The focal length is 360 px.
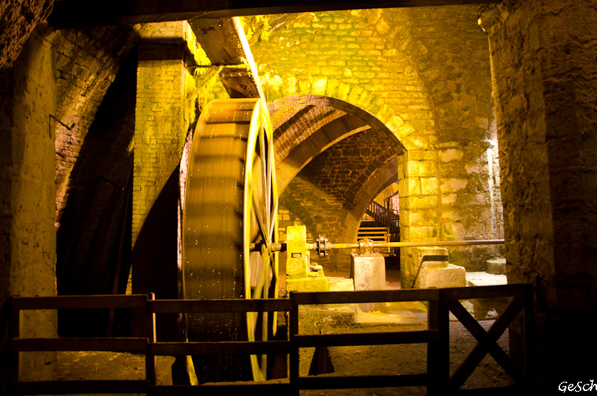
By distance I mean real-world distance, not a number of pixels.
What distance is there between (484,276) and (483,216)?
1050 millimetres

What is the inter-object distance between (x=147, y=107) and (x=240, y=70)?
47.6 inches

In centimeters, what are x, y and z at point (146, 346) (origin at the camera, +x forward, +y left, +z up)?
(197, 83, -81)

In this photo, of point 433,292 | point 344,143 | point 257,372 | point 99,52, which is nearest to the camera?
point 433,292

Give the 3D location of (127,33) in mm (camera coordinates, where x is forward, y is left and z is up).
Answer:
(4164, 1972, 1886)

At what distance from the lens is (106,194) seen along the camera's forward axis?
5.97 m

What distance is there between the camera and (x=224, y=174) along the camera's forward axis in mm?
3188

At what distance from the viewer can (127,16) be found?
96.6 inches

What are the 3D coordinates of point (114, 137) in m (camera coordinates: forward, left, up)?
(5.39, 2.74, 0.89)

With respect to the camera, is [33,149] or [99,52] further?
[99,52]

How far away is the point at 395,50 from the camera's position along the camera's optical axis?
19.8 ft

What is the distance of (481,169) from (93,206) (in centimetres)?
635

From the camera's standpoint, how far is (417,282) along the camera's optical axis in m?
5.72

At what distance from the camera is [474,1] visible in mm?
2484

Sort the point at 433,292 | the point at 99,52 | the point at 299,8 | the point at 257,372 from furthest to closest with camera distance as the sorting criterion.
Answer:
the point at 99,52, the point at 257,372, the point at 299,8, the point at 433,292

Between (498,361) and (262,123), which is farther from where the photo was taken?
(262,123)

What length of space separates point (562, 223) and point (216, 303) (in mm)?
2057

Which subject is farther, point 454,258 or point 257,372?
point 454,258

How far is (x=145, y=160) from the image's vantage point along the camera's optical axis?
422 centimetres

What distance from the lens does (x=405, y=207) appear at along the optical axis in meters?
6.20

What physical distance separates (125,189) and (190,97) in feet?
9.05

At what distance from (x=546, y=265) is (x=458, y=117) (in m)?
4.26

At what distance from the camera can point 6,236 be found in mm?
2102
